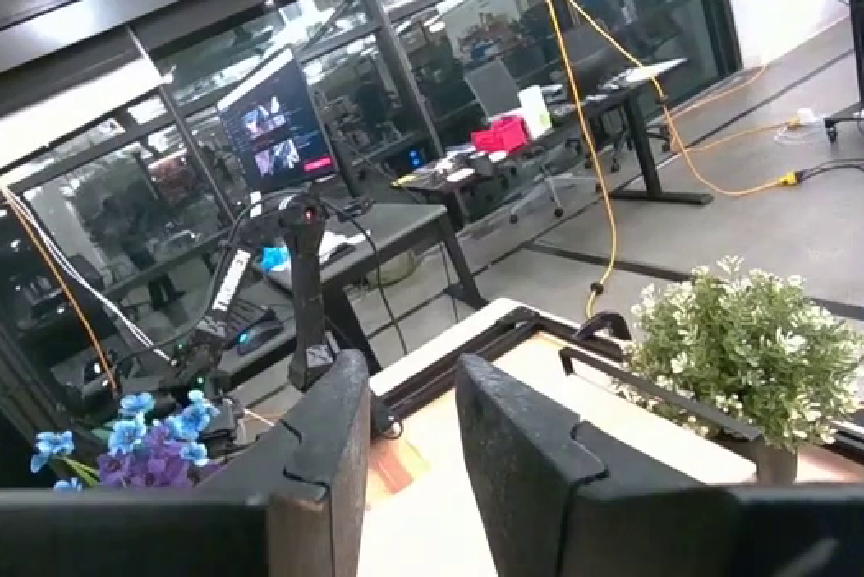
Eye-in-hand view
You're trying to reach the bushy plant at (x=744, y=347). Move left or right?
To center on the bushy plant at (x=744, y=347), the arm must translate right.
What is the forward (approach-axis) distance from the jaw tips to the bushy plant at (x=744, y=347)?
The approach depth from the fingertips to the bushy plant at (x=744, y=347) is about 0.295 meters.
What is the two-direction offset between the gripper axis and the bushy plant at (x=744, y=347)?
To center the bushy plant at (x=744, y=347) on the tool axis, the gripper moves 0.300 meters right and 0.149 meters down.
